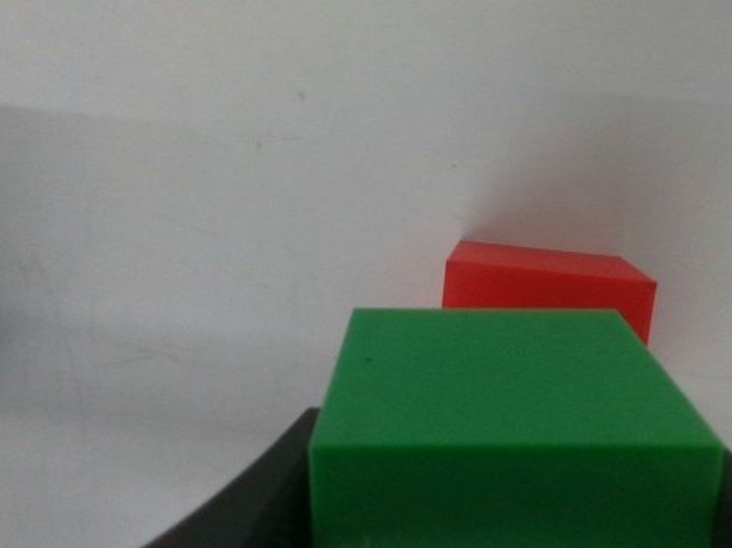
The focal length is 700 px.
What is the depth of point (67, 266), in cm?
22.4
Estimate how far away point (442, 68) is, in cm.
20.5
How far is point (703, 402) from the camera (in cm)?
22.0
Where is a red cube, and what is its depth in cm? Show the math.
Pixel: (549, 289)
Edges: (445, 266), (653, 303)
Apparent span = sqrt((653 - 445)^2 + (303 - 266)^2) = 211 px
Real span: about 5.1 cm
Distance from the camera = focal length * real span / apparent span = 700 * 5.1 / 211 = 16.9 cm
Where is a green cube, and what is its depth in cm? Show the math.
Pixel: (513, 425)
Edges: (312, 432), (712, 432)
Apparent span = 712 - 312 = 400 px
Real span: about 5.7 cm
Distance from the camera = focal length * real span / apparent span = 700 * 5.7 / 400 = 10.0 cm
